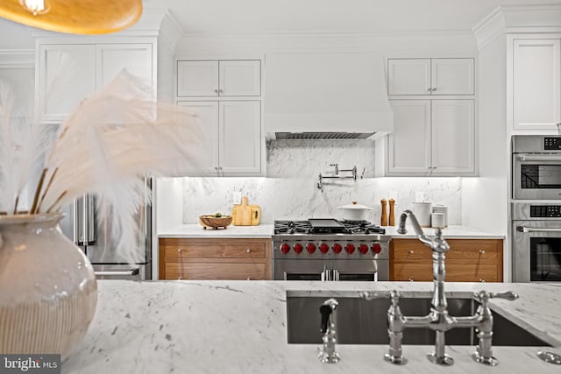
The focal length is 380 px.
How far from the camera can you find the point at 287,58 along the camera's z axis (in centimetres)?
338

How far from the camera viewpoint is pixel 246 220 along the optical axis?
3.62 metres

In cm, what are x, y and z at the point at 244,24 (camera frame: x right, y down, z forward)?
(-30, -137, 321)

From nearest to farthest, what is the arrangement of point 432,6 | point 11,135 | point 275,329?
point 11,135
point 275,329
point 432,6

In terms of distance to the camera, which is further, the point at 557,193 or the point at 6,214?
the point at 557,193

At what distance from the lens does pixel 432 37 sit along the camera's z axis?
11.1 feet

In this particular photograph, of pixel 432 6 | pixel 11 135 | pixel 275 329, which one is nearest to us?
pixel 11 135

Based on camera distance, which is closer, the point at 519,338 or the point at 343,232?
the point at 519,338

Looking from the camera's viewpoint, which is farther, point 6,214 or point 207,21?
point 207,21

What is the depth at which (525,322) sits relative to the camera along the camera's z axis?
1083 millimetres

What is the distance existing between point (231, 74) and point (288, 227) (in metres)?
1.46

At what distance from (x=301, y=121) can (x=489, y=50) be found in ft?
5.60

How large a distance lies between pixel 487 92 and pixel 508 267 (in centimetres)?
146

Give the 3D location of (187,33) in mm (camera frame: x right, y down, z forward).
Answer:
(-826, -1358, 3387)

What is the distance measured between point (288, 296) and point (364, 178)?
8.48 ft

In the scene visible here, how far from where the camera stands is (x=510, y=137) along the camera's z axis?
9.79 ft

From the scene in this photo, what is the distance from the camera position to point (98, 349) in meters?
0.88

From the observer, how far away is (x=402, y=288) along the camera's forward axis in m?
1.43

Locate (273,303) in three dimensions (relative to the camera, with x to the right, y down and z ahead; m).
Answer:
(-0.02, 0.38, 1.25)

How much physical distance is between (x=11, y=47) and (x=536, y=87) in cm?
479

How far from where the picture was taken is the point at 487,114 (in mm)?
3254

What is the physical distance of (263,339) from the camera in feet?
3.09

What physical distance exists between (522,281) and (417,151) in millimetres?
1317
